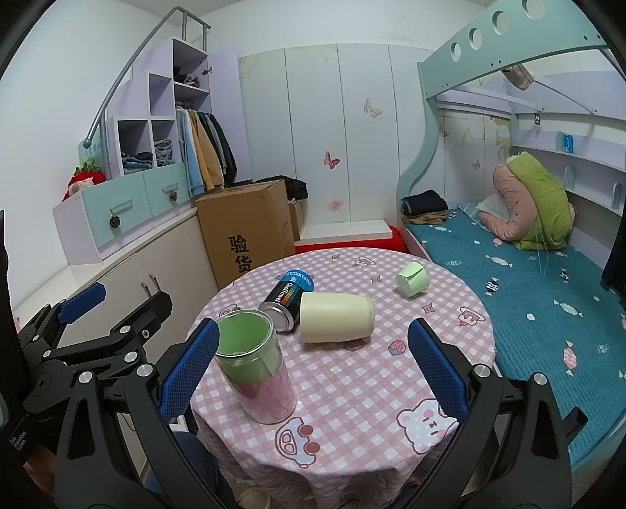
distance camera to the cardboard box at x=245, y=231 ... 1.22 m
the dark blue can at x=287, y=299 range from camera ... 0.38 m
the small pale green cup at x=411, y=279 depth (from camera) ... 0.41 m
the cream cup at x=336, y=317 vs the surface at x=490, y=212 farther ... the surface at x=490, y=212
lens-to-surface at x=150, y=322 distance ... 0.11 m
farther from lens, the surface at x=454, y=233 or the surface at x=368, y=137 ... the surface at x=368, y=137
distance from camera to the surface at x=316, y=75 ... 1.44 m
the surface at x=214, y=64 range from camera ... 1.33 m
